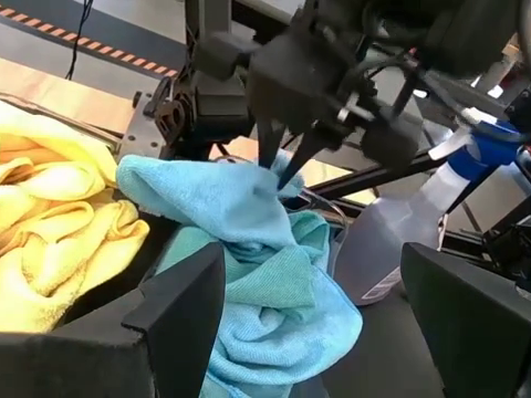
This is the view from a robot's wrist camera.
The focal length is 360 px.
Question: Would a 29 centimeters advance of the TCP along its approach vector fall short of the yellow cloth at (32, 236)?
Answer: No

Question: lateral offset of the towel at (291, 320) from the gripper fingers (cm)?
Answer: About 0.4 centimeters to the left, I think.

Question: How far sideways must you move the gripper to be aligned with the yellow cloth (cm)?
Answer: About 18.4 centimeters to the left, I think.

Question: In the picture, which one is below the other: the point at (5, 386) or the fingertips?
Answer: In the picture, the point at (5, 386) is below the fingertips.

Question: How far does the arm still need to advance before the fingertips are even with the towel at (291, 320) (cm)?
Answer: Approx. 14.3 centimeters.

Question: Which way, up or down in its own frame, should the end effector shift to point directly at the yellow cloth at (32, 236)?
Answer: Move down.

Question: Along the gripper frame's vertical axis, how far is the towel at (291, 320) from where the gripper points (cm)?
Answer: Move 13.2 centimeters down.

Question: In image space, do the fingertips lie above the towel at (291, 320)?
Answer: Yes.

